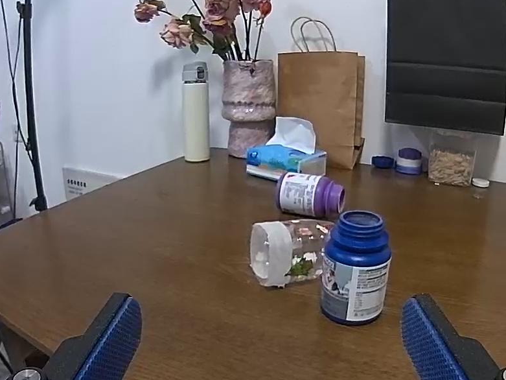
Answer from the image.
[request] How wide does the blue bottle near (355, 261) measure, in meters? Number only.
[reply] 0.061
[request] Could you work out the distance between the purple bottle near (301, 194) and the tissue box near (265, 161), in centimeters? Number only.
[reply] 21.5
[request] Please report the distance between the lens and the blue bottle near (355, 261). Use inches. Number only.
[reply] 13.3
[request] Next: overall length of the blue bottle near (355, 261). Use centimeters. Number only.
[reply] 10.7
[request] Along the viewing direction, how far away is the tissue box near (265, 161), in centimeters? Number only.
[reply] 79.3
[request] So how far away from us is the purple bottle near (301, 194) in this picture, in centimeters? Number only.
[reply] 59.5
